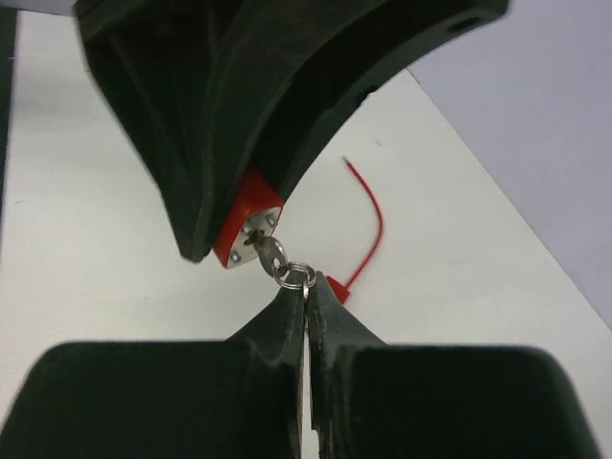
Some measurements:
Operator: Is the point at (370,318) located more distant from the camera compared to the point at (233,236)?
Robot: yes
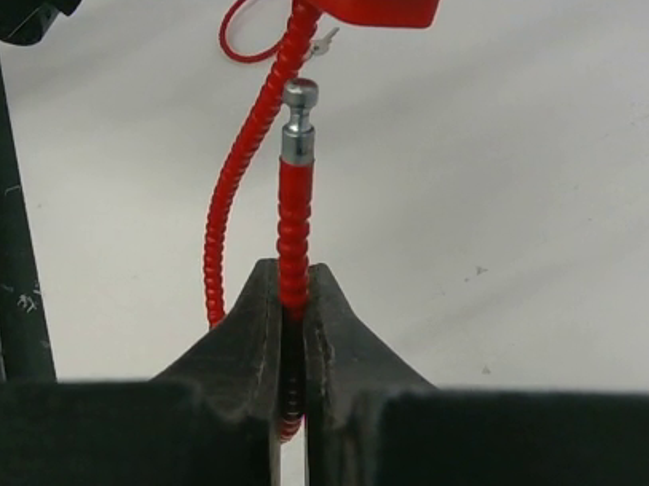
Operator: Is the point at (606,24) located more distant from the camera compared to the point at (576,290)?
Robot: yes
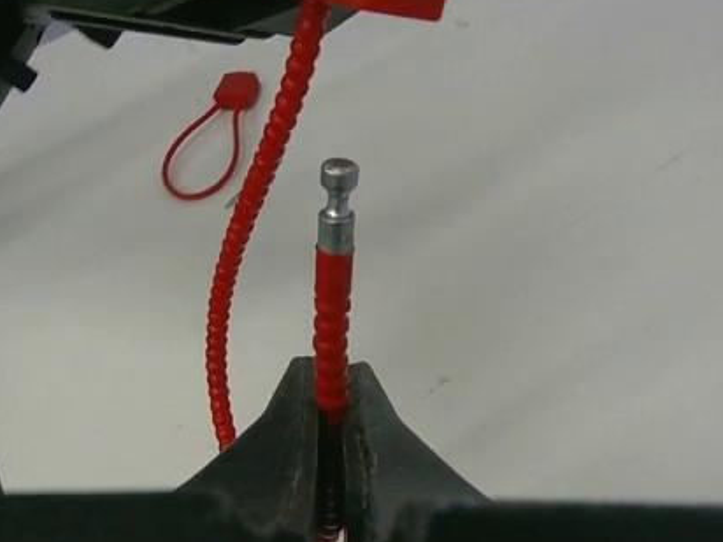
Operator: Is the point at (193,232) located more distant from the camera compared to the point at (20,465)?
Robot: yes
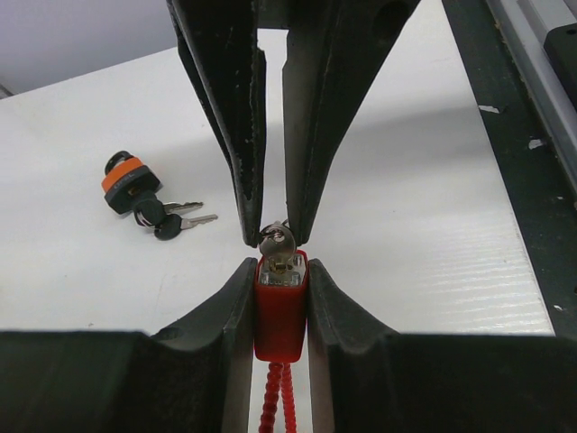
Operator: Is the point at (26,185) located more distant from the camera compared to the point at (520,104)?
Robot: yes
